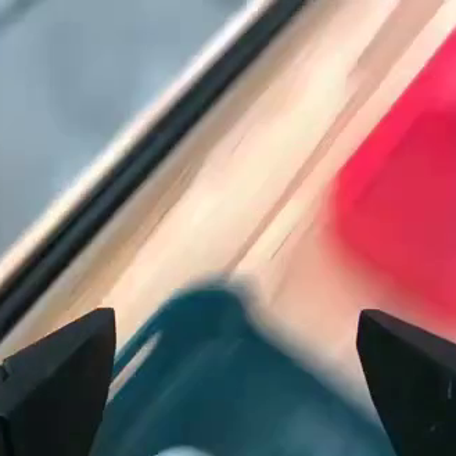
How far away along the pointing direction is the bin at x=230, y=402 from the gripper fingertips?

About 14.0cm along the axis.

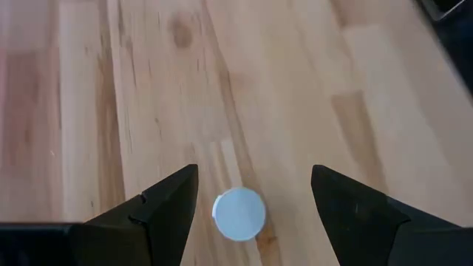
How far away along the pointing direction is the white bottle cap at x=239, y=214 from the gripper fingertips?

About 0.5cm along the axis.

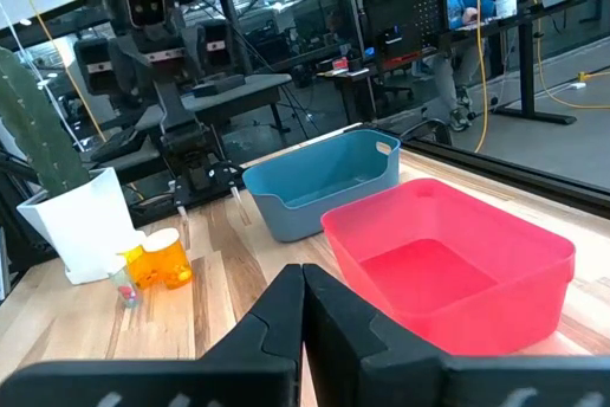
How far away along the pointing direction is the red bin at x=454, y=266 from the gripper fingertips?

About 22.9cm along the axis.

